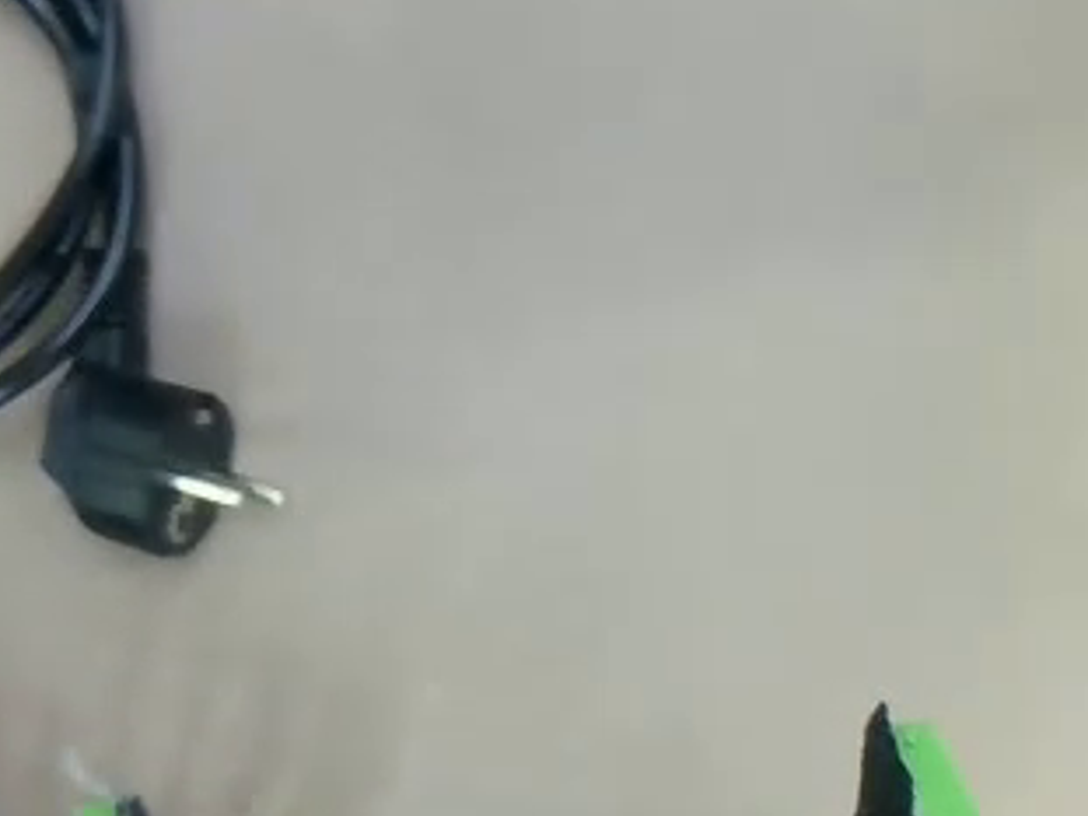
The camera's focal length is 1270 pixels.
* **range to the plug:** 10 inches
